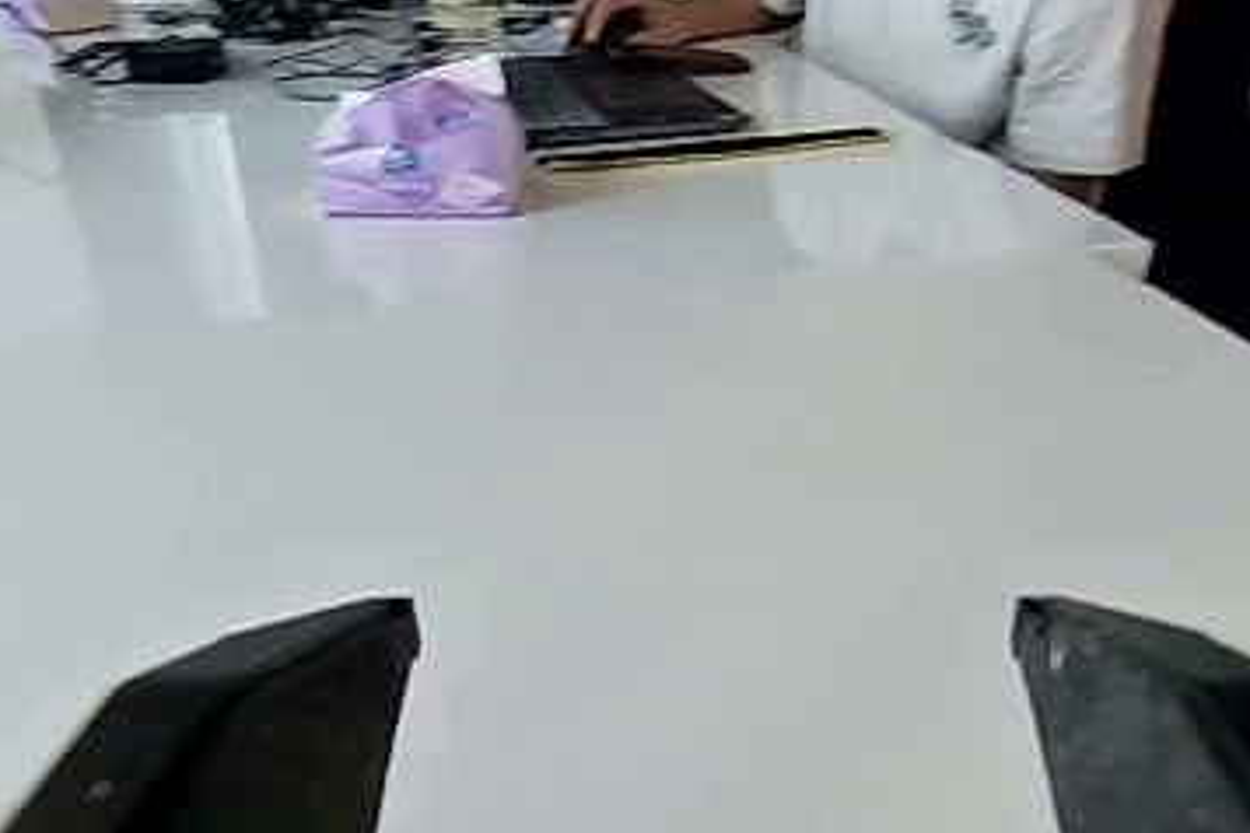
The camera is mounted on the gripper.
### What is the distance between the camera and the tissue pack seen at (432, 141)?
Around 62.6 centimeters.

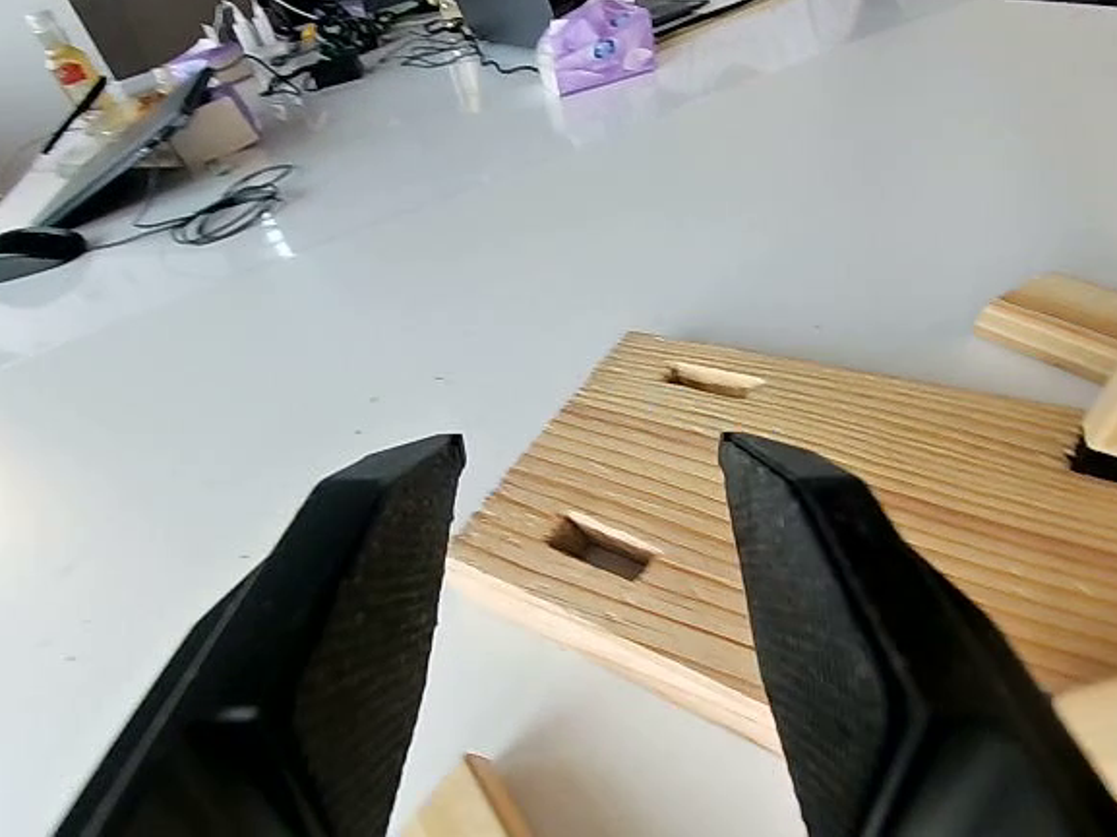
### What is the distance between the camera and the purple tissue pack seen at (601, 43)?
Around 62.3 centimeters.

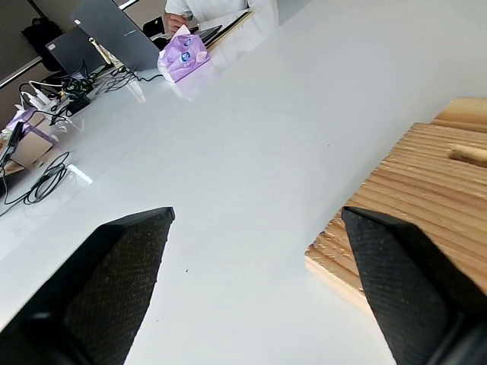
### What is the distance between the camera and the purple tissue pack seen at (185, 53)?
Around 55.9 centimeters.

